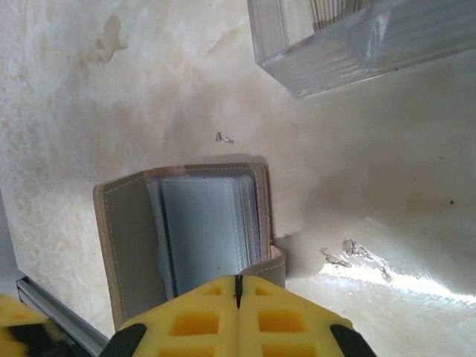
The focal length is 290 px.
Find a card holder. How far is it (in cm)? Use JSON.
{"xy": [162, 247], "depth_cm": 18.1}
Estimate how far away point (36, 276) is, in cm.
49.5
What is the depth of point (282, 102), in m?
0.13
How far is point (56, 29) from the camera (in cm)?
26.7
